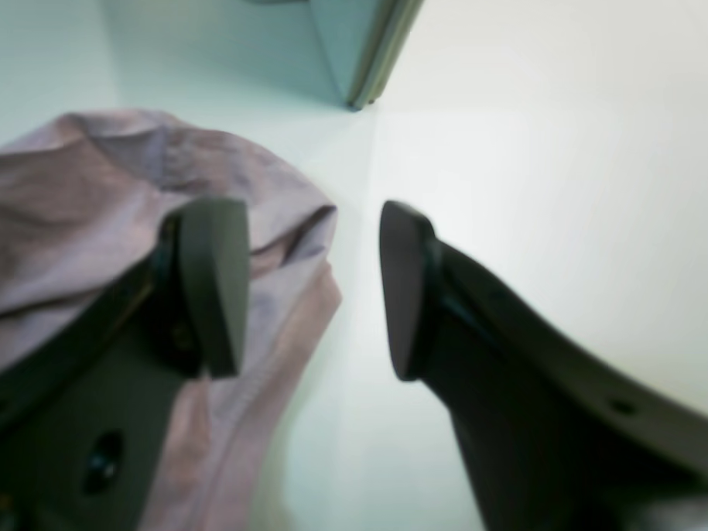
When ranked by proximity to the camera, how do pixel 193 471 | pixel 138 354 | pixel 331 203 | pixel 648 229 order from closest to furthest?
pixel 138 354 < pixel 193 471 < pixel 331 203 < pixel 648 229

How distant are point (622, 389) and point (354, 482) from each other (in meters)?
0.21

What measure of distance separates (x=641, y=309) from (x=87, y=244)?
365mm

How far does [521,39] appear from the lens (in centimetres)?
37.6

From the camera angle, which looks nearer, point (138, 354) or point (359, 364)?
point (138, 354)

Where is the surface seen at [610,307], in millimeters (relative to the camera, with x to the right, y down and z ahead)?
(179, 30, 318)

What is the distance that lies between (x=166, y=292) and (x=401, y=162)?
0.827ft

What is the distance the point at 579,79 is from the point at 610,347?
22.7 cm

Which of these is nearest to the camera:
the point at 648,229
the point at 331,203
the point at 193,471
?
the point at 193,471

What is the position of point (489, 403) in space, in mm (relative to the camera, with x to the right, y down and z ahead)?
(23, 24, 77)

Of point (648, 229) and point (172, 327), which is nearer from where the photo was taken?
point (172, 327)

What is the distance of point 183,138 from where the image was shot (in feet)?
0.75

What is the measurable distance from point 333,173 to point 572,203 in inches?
7.27

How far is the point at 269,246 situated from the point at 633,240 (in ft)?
0.92

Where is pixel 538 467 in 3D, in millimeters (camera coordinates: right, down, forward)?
(27, 30, 66)

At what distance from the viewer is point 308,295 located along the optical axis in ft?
0.75

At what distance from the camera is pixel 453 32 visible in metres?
0.36

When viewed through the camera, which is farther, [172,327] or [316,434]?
[316,434]

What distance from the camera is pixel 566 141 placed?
354 mm

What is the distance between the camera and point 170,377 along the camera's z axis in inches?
3.42

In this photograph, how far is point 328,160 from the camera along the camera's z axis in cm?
29.4

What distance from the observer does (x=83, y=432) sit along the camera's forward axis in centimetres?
6.1

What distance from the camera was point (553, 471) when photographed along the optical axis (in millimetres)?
64
